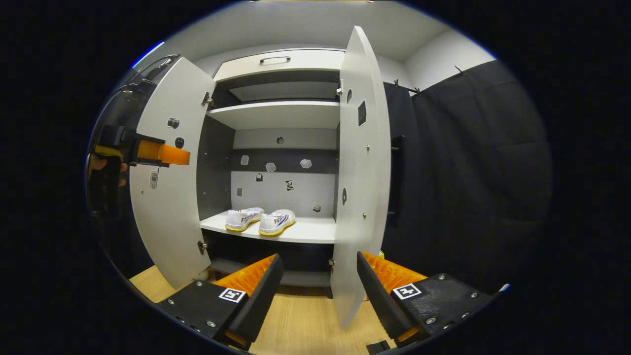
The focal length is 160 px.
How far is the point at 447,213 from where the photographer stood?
648 millimetres

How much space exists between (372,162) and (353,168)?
0.086 meters

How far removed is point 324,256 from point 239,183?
0.551 metres

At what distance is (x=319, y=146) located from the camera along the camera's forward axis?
69.0cm

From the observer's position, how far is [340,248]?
326 mm

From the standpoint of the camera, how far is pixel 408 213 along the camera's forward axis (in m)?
0.837

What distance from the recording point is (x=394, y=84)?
89.2 cm

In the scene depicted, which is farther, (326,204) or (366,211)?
(326,204)

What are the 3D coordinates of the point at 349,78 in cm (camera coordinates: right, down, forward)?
(7.3, -26.1, 27.2)

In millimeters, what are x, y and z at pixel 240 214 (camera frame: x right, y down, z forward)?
(-223, 108, 416)

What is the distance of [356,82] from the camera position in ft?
0.728

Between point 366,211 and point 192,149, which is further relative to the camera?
point 192,149

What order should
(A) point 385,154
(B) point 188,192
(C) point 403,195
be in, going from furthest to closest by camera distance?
(C) point 403,195 > (B) point 188,192 > (A) point 385,154

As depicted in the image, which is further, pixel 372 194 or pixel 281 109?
pixel 281 109

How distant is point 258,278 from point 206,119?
23.26 inches

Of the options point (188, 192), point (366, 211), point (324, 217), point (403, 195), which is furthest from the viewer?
point (403, 195)

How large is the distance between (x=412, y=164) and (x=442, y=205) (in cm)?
35.3

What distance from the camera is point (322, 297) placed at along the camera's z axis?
18.41 inches

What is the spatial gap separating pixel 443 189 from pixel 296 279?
929mm

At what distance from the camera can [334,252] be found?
1.331ft

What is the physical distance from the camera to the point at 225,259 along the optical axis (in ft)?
1.618

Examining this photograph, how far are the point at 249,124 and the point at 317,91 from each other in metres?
0.347

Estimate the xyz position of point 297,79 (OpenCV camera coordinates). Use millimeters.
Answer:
(-72, -446, 475)
